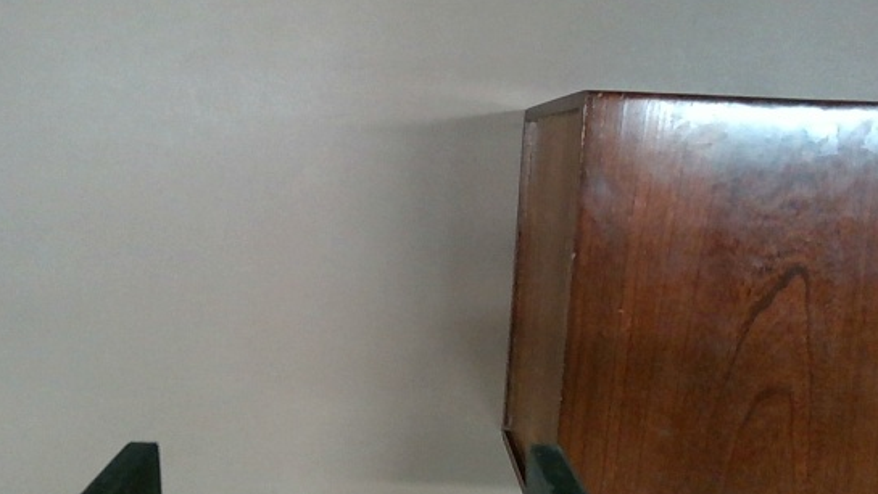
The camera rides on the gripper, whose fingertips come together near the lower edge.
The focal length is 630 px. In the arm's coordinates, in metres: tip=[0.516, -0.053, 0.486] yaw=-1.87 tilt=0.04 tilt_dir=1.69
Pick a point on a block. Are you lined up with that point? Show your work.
Block: pixel (701, 335)
Where the gripper would land: (389, 252)
Error right in the picture ≈ 0.225 m
Error up in the picture ≈ -0.036 m
Picture right, in the arm's axes = (cos(yaw), sin(yaw)) = (cos(-1.87), sin(-1.87)) = (-0.295, -0.956)
Picture up, in the arm's axes = (-sin(yaw), cos(yaw)) = (0.956, -0.295)
Move = error right · picture right + error up · picture up = 0.225 · (-0.295, -0.956) + (-0.036) · (0.956, -0.295) = (-0.101, -0.204) m
New position = tip + move = (0.516, -0.053) + (-0.101, -0.204) = (0.415, -0.257) m
Distance to move = √((-0.101)² + (-0.204)²) = 0.228 m
Lined up (within 0.02 m)? 0.228 ≥ 0.02, so no
